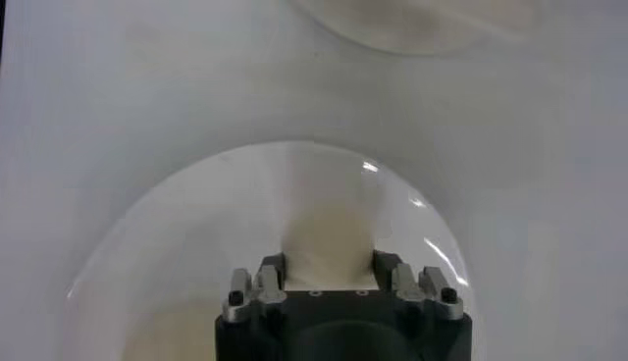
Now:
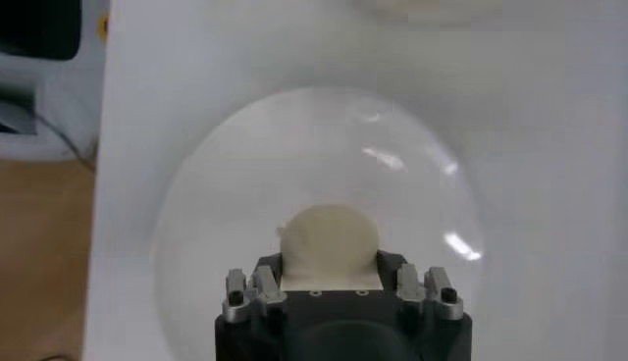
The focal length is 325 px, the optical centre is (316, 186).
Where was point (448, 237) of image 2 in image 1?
hidden
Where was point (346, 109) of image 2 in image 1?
[310, 163]
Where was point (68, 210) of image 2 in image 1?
hidden
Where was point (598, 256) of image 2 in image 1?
[614, 318]
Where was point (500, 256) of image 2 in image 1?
[500, 325]
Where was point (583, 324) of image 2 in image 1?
out of view
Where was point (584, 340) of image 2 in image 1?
out of view
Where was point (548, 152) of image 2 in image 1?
[554, 199]
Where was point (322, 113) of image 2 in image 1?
[279, 169]
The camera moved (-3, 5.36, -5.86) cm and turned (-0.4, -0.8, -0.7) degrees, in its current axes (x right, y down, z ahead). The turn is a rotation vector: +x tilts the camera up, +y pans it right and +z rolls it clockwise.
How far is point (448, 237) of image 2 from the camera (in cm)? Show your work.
In image 1: hidden, so can't triangulate
Estimated depth ≈ 33.4 cm
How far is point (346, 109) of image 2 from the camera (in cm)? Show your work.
In image 1: (310, 163)
Lens distortion: small
Without the rotation = (310, 163) rotated by (0.4, 0.8, 0.7) degrees = (315, 161)
Shift in y = 161 - 109 = 52 px
Pixels from centre = 161 - 186 = -25 px
Depth = (focal length × move down - pixels from centre × move ahead) / shift = (325 × 5.36 - (-25) × (-5.86)) / 52 = (1742 - 146.5) / 52 = 1595.5 / 52 = 30.7 cm
